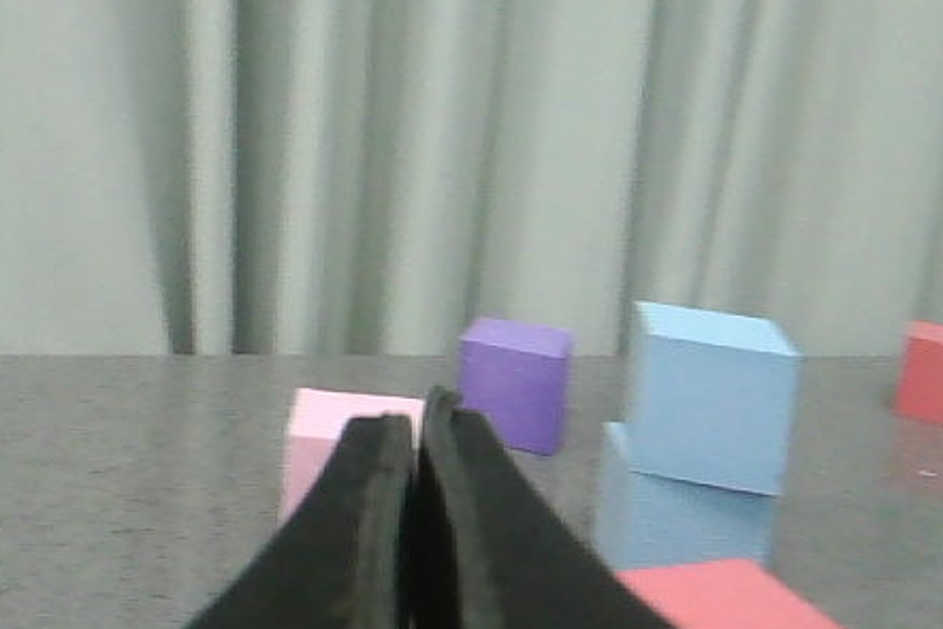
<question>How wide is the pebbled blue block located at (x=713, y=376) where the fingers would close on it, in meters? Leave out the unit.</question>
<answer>0.065</answer>
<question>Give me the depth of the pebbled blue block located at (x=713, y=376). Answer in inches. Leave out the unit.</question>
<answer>17.0</answer>
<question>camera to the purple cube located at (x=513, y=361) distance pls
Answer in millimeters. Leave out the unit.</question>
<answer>607</answer>
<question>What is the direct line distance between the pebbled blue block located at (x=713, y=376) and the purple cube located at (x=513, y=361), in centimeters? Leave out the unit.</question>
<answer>18.8</answer>
